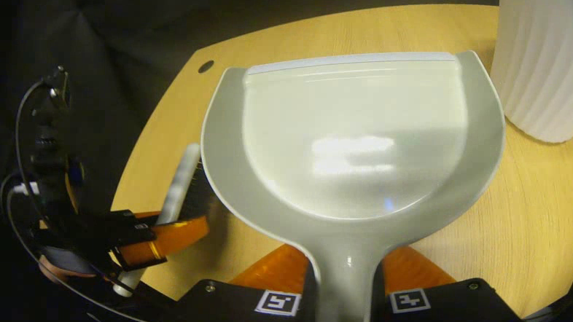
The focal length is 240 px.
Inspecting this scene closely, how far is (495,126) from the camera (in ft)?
0.328

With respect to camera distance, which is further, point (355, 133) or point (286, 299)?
point (355, 133)

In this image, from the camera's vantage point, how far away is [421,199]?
129 mm

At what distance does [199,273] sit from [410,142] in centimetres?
27.9

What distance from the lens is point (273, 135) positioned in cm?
17.7

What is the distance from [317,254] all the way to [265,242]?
0.138 metres

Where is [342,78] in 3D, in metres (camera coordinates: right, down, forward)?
(0.038, -0.068, 0.160)

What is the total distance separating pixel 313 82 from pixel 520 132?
0.765ft

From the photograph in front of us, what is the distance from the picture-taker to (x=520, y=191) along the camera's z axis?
142 mm

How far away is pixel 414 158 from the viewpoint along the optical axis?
139mm

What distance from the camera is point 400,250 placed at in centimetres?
10.2

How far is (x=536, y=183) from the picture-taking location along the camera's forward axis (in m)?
0.135

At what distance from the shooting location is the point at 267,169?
17.2cm

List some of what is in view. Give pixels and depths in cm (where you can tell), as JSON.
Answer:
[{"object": "white ribbed garbage bin", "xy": [558, 62]}, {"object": "broom", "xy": [178, 193], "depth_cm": 22.3}, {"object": "pale dustpan", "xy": [357, 135], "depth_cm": 15.7}]

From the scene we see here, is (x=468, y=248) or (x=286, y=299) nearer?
(x=286, y=299)

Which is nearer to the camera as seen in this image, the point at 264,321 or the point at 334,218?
the point at 264,321

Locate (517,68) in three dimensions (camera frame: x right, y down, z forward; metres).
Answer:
(0.191, -0.091, 0.117)

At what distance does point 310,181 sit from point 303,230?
0.136ft
